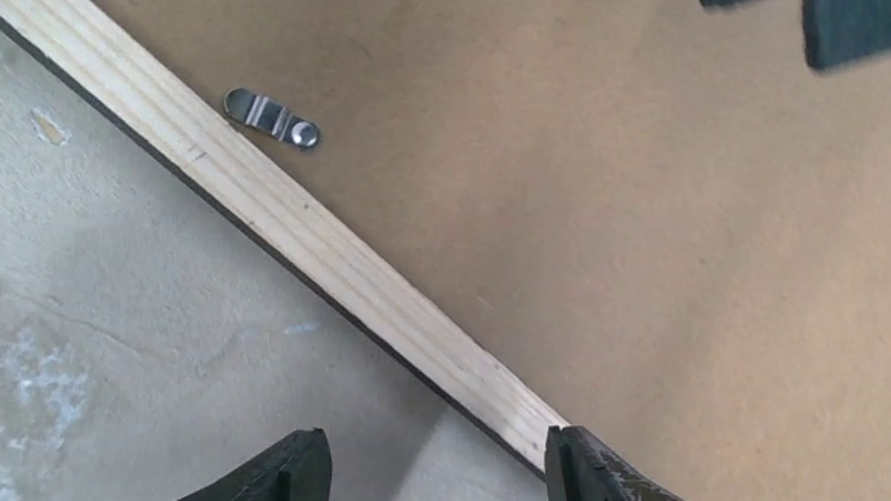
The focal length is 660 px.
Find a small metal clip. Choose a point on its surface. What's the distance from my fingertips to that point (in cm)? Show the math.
Where the fingertips would meet: at (440, 444), depth ≈ 14.8 cm
Small metal clip: at (260, 111), depth ≈ 15.6 cm
Forward = object depth - fingertip depth = 15.6 - 14.8 = 0.8 cm
Right of the fingertips ≈ -4.3 cm
Down from the fingertips ≈ -7.7 cm
Straight-line distance = √(forward² + right² + down²) = √(0.8² + (-4.3)² + (-7.7)²) = 8.9 cm
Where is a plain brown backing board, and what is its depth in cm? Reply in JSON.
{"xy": [775, 257], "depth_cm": 21.6}
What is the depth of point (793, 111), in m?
0.216
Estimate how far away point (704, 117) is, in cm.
20.5
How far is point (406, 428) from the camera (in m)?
0.179
